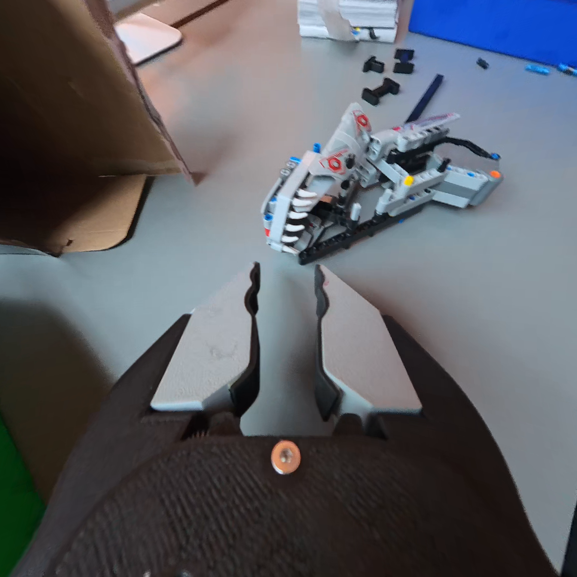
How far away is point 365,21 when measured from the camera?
0.313 m

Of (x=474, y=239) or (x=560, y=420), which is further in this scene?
(x=474, y=239)

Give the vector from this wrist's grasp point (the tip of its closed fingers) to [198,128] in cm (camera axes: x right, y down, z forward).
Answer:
(-9.8, -15.9, 11.1)

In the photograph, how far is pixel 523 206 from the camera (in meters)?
0.208

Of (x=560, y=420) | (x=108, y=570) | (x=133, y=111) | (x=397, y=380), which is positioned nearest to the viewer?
(x=108, y=570)

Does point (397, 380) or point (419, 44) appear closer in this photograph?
point (397, 380)

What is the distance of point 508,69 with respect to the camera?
0.292 metres

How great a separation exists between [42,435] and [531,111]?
0.507 metres

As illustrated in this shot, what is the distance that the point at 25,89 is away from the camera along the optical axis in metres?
0.167

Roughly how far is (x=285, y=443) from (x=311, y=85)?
1.203 feet

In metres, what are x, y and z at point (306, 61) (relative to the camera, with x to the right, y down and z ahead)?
(0.023, -0.293, 0.312)

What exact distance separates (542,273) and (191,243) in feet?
0.899

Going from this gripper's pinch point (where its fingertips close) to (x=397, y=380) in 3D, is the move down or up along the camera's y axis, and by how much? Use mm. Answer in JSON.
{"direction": "down", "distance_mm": 41}

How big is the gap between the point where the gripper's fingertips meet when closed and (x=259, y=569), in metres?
0.129

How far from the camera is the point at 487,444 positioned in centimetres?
5.6

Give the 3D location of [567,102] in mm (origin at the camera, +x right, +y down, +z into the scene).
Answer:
(303, -202, 263)

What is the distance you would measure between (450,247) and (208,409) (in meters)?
0.209

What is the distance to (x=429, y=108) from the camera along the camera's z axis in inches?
10.46

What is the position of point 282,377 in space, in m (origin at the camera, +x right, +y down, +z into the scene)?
(-0.004, 0.058, 0.157)

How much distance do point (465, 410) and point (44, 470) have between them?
21.3 centimetres

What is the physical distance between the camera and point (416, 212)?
0.654ft

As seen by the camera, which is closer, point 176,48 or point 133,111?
point 133,111

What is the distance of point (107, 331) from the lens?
0.173 m

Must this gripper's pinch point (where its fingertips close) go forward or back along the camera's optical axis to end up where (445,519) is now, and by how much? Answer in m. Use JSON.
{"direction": "back", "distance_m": 0.110}

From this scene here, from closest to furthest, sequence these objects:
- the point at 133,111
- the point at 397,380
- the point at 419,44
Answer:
1. the point at 397,380
2. the point at 133,111
3. the point at 419,44

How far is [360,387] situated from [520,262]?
0.203m

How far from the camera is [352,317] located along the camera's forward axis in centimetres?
9.2
